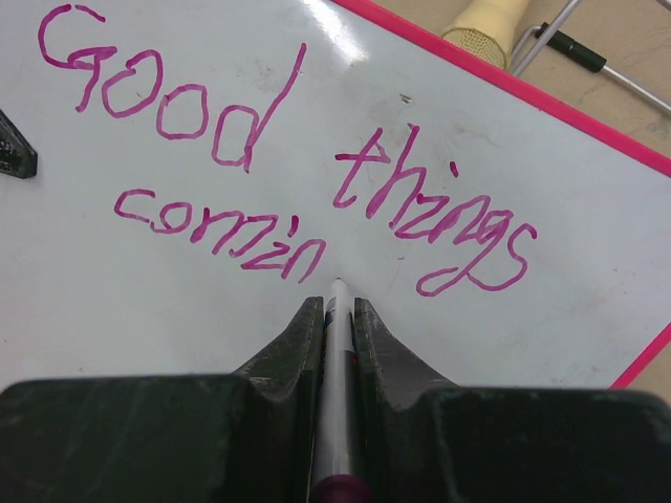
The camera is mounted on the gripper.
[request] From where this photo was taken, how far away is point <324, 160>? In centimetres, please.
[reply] ~15.7 cm
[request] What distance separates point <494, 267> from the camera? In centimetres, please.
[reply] ~16.5 cm
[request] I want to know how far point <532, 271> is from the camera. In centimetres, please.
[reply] ~16.5 cm
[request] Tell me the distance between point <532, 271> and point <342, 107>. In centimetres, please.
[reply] ~9.8 cm
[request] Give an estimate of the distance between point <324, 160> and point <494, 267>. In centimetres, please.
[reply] ~8.0 cm
